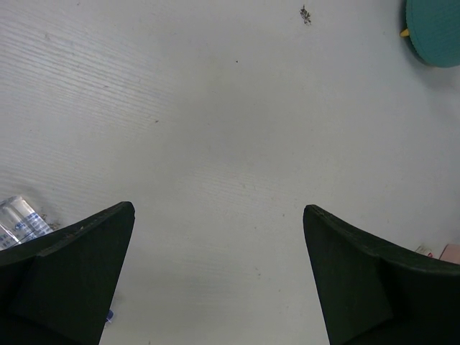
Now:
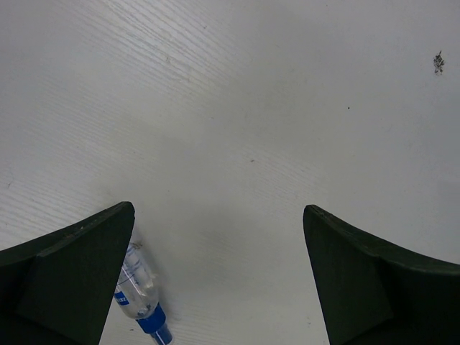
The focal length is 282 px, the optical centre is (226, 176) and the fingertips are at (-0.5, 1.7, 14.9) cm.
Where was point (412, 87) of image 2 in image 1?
[289, 37]
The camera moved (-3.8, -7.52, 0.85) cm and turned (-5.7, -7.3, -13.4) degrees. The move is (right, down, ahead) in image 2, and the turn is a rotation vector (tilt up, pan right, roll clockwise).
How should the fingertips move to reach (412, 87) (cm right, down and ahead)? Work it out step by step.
In image 1: (289, 37)
Lens distortion: small
Without the rotation = (289, 37) rotated by (5.7, 7.3, 13.4) degrees = (370, 18)
Shift in y = 18 - 87 = -69 px
Pixels from centre = 18 - 176 = -158 px
Depth = (focal length * move down - pixels from centre * move ahead) / shift = (282 * (-7.52) - (-158) * 0.85) / (-69) = (-2120.64 - (-134.3)) / (-69) = -1986.34 / (-69) = 28.8 cm
Right of the camera ~ 19.2 cm
Down from the camera ~ -9.3 cm
Offset = (right, down, depth) - fingertips = (19.2, -9.3, 28.8) - (-0.5, 1.7, 14.9) = (19.7, -11.0, 13.9) cm
Between the fingers? no
